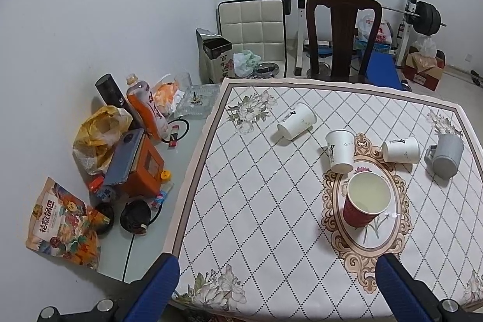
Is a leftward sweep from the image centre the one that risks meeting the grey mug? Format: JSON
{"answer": "no"}

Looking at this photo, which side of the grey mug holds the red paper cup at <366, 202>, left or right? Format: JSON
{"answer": "left"}

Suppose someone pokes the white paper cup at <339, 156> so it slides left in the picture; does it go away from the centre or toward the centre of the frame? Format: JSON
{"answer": "toward the centre"}

